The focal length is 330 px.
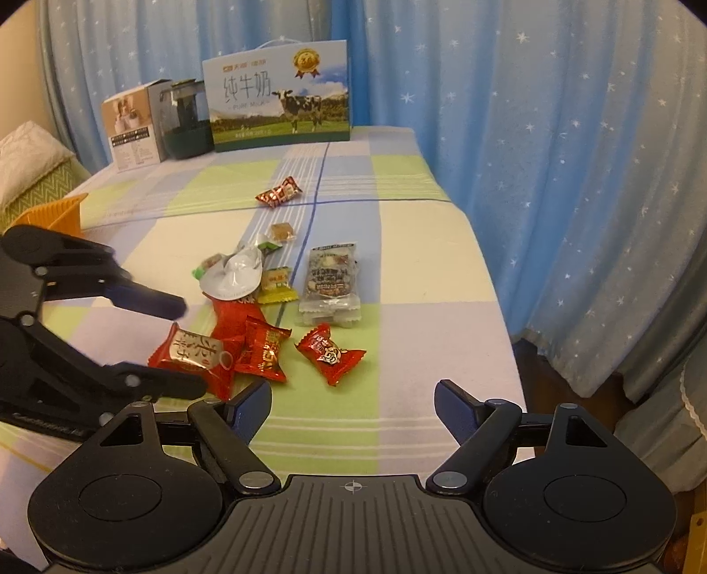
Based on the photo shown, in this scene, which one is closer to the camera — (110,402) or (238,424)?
(238,424)

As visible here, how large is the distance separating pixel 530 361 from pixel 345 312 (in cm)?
112.6

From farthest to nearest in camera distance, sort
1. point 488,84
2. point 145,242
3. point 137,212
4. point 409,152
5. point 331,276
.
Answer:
point 488,84
point 409,152
point 137,212
point 145,242
point 331,276

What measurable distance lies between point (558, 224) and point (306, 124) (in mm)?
698

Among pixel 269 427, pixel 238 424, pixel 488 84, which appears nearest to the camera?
pixel 238 424

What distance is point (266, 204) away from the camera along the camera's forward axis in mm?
387

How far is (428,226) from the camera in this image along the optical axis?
338 millimetres

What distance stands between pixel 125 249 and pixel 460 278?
1.272 ft

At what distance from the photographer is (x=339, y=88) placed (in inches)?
19.75

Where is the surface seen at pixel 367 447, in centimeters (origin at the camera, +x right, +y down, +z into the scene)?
(0.9, 8.0, 17.5)

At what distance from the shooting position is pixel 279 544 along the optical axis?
0.132ft

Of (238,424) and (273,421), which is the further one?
(273,421)

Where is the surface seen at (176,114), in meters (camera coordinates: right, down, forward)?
(-0.363, -0.394, 0.527)

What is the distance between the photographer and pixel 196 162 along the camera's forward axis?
54.9cm

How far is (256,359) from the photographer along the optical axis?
8.01 inches

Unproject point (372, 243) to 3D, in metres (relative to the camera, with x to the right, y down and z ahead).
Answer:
(0.019, -0.061, 0.319)

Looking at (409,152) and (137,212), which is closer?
(137,212)

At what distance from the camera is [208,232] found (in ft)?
1.151

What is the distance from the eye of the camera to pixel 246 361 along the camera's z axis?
203mm

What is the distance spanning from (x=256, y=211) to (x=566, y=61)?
0.718 m

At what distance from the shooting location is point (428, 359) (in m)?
0.218

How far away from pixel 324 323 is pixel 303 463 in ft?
0.342

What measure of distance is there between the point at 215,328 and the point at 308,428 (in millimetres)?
100
